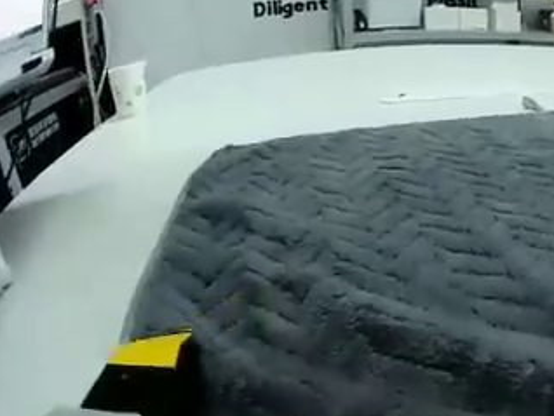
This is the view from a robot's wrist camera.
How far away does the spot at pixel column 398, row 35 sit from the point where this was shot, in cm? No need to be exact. 199cm
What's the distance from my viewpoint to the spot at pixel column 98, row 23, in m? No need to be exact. 2.08m
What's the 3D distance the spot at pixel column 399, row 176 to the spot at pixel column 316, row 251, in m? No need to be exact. 0.10m
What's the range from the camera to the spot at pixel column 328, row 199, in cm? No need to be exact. 24cm
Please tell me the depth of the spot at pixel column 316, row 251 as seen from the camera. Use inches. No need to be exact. 8in
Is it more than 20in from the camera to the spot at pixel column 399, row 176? no
